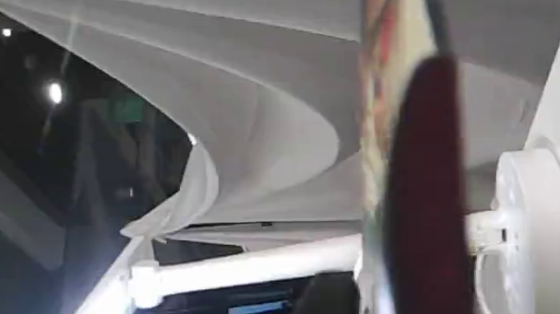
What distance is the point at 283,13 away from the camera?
6.453ft

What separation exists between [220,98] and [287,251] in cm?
172.0

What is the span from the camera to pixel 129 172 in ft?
21.273

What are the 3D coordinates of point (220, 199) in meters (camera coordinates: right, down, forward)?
(-0.204, 0.148, 2.999)

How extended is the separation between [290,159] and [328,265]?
209.8cm

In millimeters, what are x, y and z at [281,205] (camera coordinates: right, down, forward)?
(7, 173, 3005)

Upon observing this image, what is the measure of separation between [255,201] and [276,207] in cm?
7.8

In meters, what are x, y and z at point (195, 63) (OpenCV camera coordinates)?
(-0.214, -0.238, 2.177)

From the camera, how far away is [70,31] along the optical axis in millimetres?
2029

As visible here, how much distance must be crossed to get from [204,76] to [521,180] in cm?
171.7

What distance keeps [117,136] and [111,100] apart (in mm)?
279

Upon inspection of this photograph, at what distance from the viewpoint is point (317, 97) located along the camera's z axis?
2.292 m

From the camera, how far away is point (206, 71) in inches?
87.53

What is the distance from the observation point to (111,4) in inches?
75.63

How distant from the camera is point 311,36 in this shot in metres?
2.052

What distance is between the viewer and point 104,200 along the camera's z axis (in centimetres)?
643.0

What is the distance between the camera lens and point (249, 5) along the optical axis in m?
1.942

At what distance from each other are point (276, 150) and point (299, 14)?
0.804 meters
